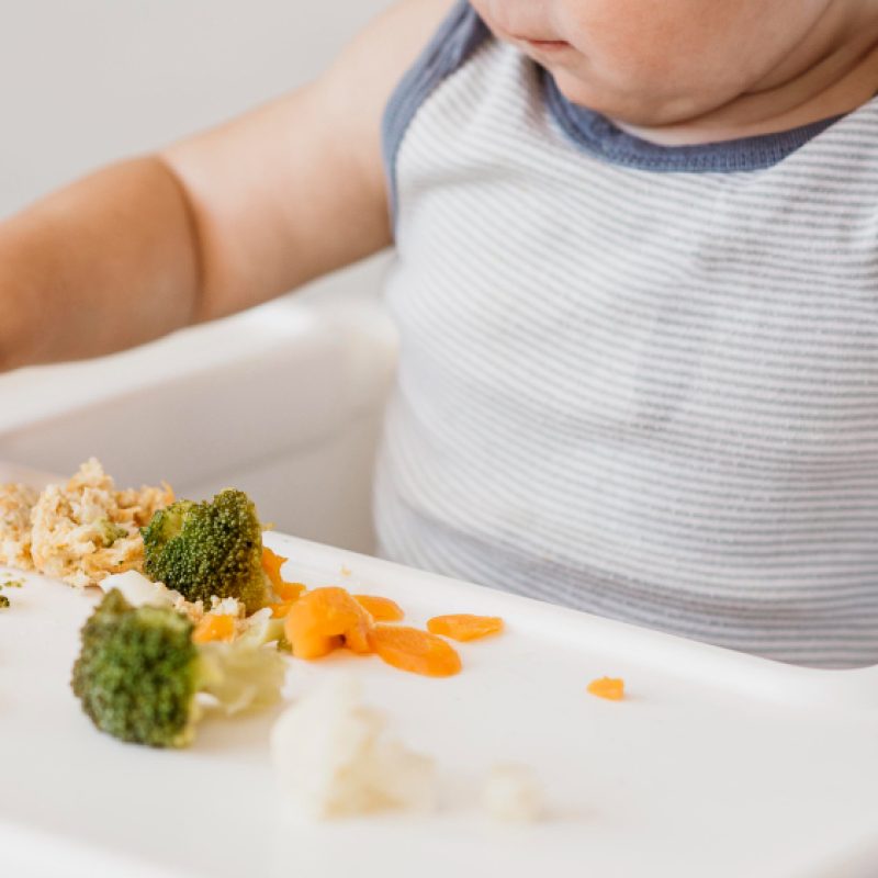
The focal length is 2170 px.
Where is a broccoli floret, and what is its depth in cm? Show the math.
Position in the image: (164, 674)
Edges: (74, 665), (280, 685)
Apparent size = sqrt((280 - 74)^2 + (685 - 665)^2) = 207 px
Physical size ≈ 5.0 cm
Distance from the camera = focal length * physical size / apparent size = 2170 * 5.0 / 207 = 52.4 cm
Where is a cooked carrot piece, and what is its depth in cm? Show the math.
Position in the image: (415, 651)
Edges: (370, 634), (460, 666)
Apparent size = sqrt((460 - 370)^2 + (666 - 634)^2) = 96 px
Physical size ≈ 2.6 cm
Distance from the camera = focal length * physical size / apparent size = 2170 * 2.6 / 96 = 58.8 cm
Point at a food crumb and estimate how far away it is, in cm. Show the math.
Position in the image: (511, 794)
Edges: (493, 766), (531, 822)
Apparent size = sqrt((531 - 493)^2 + (822 - 766)^2) = 68 px
Physical size ≈ 1.6 cm
Distance from the camera = focal length * physical size / apparent size = 2170 * 1.6 / 68 = 51.1 cm
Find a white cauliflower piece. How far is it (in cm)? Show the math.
Position in the image: (346, 758)
Edges: (276, 723), (434, 802)
Apparent size = sqrt((434 - 276)^2 + (802 - 723)^2) = 177 px
Physical size ≈ 4.1 cm
Distance from the camera = focal length * physical size / apparent size = 2170 * 4.1 / 177 = 50.3 cm
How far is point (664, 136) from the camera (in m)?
0.833
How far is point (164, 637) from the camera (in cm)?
52.5
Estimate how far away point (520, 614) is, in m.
0.610
